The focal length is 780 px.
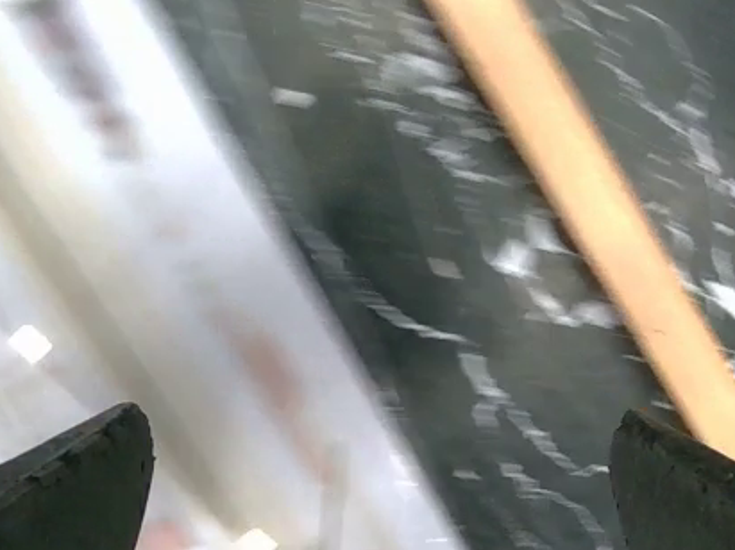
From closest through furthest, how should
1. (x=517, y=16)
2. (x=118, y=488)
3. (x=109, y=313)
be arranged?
(x=118, y=488) < (x=517, y=16) < (x=109, y=313)

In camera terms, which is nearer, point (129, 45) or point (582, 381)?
point (129, 45)

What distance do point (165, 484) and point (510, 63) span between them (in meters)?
0.151

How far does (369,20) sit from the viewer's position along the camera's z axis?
0.660 ft

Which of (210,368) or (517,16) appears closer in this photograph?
(517,16)

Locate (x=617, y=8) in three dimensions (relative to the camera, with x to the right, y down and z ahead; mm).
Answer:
(64, -68, 201)

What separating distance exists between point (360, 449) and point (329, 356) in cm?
3.0

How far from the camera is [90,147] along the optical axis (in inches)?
8.05

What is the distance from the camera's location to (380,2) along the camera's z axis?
0.200m

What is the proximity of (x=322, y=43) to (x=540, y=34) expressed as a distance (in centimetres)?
5.6

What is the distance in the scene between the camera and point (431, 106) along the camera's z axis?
0.675 ft

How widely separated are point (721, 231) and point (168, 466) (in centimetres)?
17.1

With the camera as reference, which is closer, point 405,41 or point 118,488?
point 118,488

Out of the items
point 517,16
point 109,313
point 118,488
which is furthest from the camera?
point 109,313

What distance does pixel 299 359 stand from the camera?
21.7cm

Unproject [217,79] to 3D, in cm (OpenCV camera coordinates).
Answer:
(-3.8, -5.0, 20.4)

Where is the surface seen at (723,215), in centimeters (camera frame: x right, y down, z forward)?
(9.8, -1.6, 21.2)

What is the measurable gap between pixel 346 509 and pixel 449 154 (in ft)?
0.352

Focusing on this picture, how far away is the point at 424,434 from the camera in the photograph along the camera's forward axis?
0.224 meters

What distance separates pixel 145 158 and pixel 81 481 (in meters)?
0.111

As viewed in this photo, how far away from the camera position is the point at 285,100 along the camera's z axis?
205 millimetres

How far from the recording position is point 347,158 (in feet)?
0.683

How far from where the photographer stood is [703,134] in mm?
207
